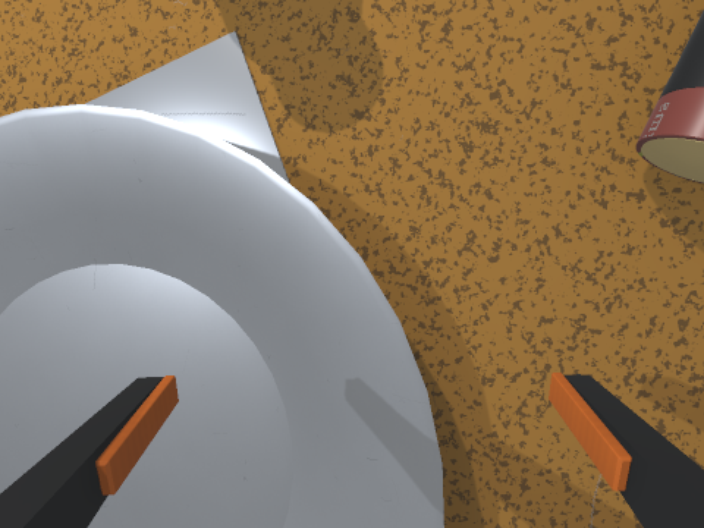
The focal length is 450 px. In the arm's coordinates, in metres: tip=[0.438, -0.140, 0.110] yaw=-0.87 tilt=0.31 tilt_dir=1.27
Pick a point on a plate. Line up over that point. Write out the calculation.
Plate: at (132, 286)
Spot straight below the gripper: (383, 352)
Error right in the image ≈ -0.095 m
Error up in the image ≈ 0.017 m
Image right, in the arm's axes = (cos(yaw), sin(yaw)) = (cos(-0.87), sin(-0.87)) = (0.645, -0.764)
Image up, in the arm's axes = (-sin(yaw), cos(yaw)) = (0.764, 0.645)
Move = error right × image right + error up × image up = -0.095 × (0.645, -0.764) + 0.017 × (0.764, 0.645) = (-0.048, 0.084) m
Goal = tip + move = (0.438, -0.140) + (-0.048, 0.084) = (0.390, -0.056) m
Length of the move = √((-0.048)² + 0.084²) = 0.097 m
Lined up before moving (within 0.02 m)? 0.097 ≥ 0.02, so no
